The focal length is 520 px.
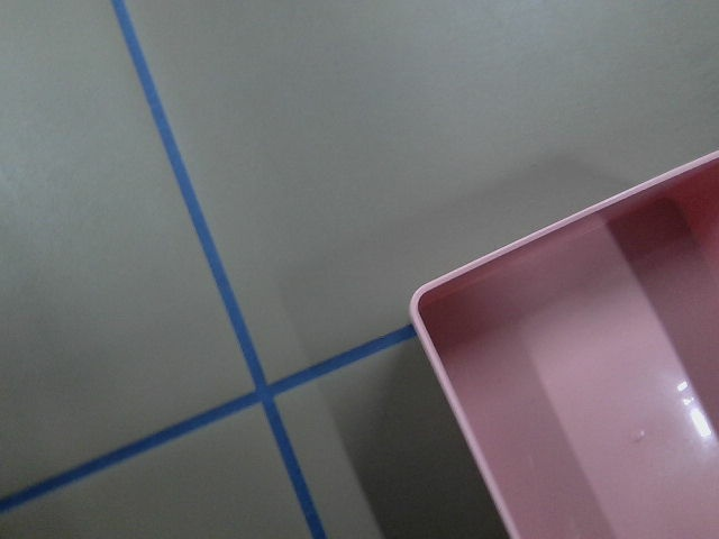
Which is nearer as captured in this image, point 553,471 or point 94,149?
point 553,471

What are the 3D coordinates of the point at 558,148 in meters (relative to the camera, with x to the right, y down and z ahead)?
(0.159, -0.099, 0.417)

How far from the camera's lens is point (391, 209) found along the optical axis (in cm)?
41.5

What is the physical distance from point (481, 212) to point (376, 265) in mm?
93

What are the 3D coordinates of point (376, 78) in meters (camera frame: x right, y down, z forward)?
(0.014, -0.159, 0.426)

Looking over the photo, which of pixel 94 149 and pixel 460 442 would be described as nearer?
pixel 460 442

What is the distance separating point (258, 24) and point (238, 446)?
34.0 cm

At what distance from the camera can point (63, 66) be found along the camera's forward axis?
432 mm

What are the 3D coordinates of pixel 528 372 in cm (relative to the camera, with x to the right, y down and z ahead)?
(12.8, 7.6, 39.7)

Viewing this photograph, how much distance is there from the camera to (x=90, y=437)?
40.1 centimetres

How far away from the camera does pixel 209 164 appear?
16.61 inches

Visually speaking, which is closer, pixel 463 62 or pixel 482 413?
pixel 482 413

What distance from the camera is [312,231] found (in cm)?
41.5

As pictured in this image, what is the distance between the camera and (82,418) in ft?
1.322

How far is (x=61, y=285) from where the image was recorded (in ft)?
1.359

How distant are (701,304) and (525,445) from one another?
0.569 feet

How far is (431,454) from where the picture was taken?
0.395 meters

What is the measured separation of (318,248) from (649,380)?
272 mm

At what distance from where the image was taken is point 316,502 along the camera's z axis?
1.289ft

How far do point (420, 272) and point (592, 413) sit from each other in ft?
0.547

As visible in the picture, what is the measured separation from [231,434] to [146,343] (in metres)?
0.097
